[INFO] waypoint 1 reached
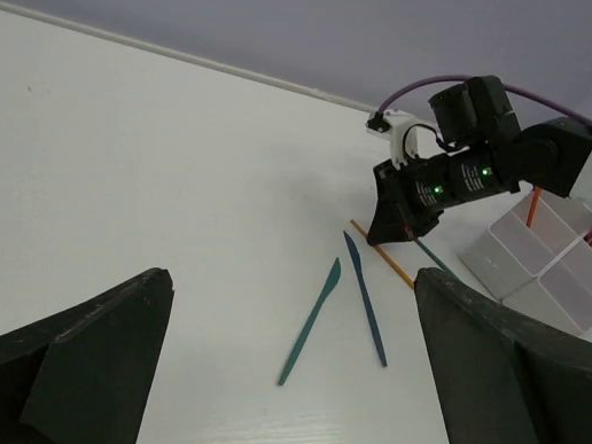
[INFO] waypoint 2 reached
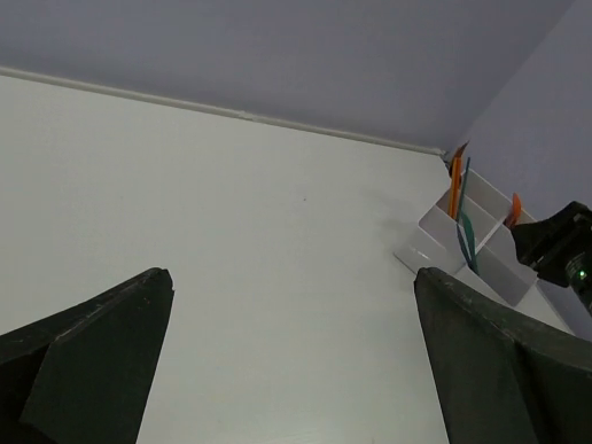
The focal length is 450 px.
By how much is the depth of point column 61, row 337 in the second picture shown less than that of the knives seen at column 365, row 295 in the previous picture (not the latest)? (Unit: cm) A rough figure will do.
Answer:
46 cm
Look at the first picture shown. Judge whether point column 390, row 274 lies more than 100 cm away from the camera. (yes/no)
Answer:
No
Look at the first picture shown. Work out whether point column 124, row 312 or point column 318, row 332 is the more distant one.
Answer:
Point column 318, row 332
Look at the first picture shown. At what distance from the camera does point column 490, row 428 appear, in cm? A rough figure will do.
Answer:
9 cm
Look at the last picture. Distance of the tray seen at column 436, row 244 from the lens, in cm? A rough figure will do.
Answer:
67 cm
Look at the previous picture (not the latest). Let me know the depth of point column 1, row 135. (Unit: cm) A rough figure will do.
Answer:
48 cm
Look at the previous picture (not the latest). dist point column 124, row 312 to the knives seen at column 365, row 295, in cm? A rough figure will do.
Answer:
46 cm
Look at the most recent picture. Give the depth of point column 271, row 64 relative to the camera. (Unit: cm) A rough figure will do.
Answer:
80 cm
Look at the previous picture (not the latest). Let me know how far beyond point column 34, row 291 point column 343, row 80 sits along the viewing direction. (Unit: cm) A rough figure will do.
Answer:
42 cm
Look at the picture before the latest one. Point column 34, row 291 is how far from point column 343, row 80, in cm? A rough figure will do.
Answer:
61 cm
